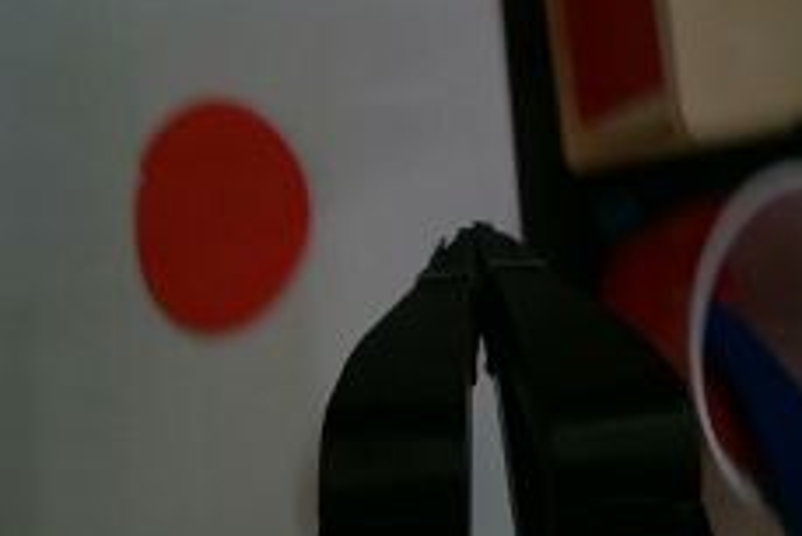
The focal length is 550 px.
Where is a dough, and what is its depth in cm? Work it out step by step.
Location: (222, 215)
Edges: (138, 218), (309, 218)
Apparent span = 309 − 138 = 171 px
True span ≈ 7.8 cm
Depth = focal length × true span / apparent span = 550 × 7.8 / 171 = 25.1 cm
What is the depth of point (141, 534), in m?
0.25
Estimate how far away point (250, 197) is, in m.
0.26
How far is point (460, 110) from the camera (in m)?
0.29
